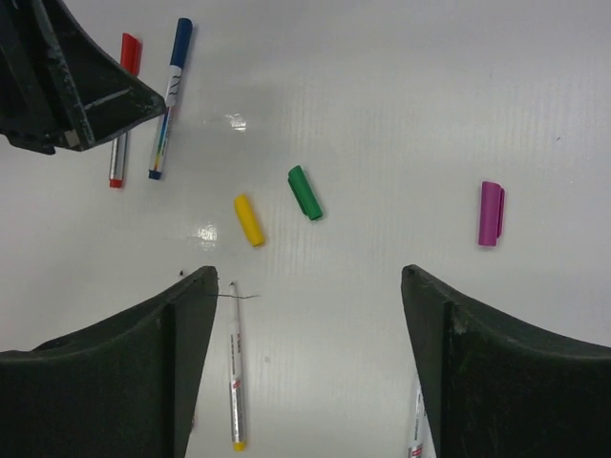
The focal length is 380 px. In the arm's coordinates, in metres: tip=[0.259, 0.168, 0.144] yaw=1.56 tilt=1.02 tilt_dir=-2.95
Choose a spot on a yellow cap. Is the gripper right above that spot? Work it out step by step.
Yellow cap: pixel (244, 212)
Going straight down, the gripper lands at: (368, 271)
Offset right in the image ≈ -0.095 m
Offset up in the image ≈ 0.046 m
Image right, in the arm's axes = (cos(yaw), sin(yaw)) = (cos(1.56), sin(1.56)) = (0.011, 1.000)
Image up, in the arm's axes = (-sin(yaw), cos(yaw)) = (-1.000, 0.011)
Move = offset right × image right + offset up × image up = -0.095 × (0.011, 1.000) + 0.046 × (-1.000, 0.011) = (-0.047, -0.094) m
Goal = tip + move = (0.259, 0.168) + (-0.047, -0.094) = (0.212, 0.074) m
Distance to move = √((-0.047)² + (-0.094)²) = 0.105 m
Lined up (within 0.02 m)? 0.105 ≥ 0.02, so no
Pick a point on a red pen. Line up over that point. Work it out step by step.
Red pen: pixel (132, 47)
Going straight down, the gripper lands at: (368, 271)
Offset right in the image ≈ -0.208 m
Offset up in the image ≈ 0.204 m
Image right, in the arm's axes = (cos(yaw), sin(yaw)) = (cos(1.56), sin(1.56)) = (0.011, 1.000)
Image up, in the arm's axes = (-sin(yaw), cos(yaw)) = (-1.000, 0.011)
Move = offset right × image right + offset up × image up = -0.208 × (0.011, 1.000) + 0.204 × (-1.000, 0.011) = (-0.206, -0.206) m
Goal = tip + move = (0.259, 0.168) + (-0.206, -0.206) = (0.053, -0.038) m
Distance to move = √((-0.206)² + (-0.206)²) = 0.291 m
Already lined up (within 0.02 m)? 0.291 ≥ 0.02, so no
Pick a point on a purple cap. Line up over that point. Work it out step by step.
Purple cap: pixel (493, 195)
Going straight down, the gripper lands at: (368, 271)
Offset right in the image ≈ 0.084 m
Offset up in the image ≈ 0.048 m
Image right, in the arm's axes = (cos(yaw), sin(yaw)) = (cos(1.56), sin(1.56)) = (0.011, 1.000)
Image up, in the arm's axes = (-sin(yaw), cos(yaw)) = (-1.000, 0.011)
Move = offset right × image right + offset up × image up = 0.084 × (0.011, 1.000) + 0.048 × (-1.000, 0.011) = (-0.047, 0.085) m
Goal = tip + move = (0.259, 0.168) + (-0.047, 0.085) = (0.212, 0.253) m
Distance to move = √((-0.047)² + 0.085²) = 0.097 m
Already lined up (within 0.02 m)? 0.097 ≥ 0.02, so no
